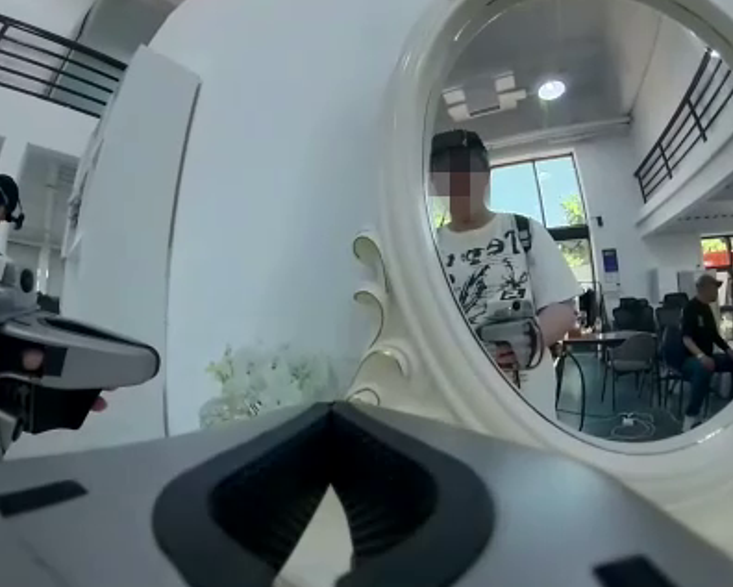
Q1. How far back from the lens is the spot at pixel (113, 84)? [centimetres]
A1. 167.9 cm

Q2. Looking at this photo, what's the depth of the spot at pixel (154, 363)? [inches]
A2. 6.2 in

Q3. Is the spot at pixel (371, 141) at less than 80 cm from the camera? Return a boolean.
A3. true

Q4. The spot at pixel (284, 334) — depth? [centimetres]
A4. 43.8 cm

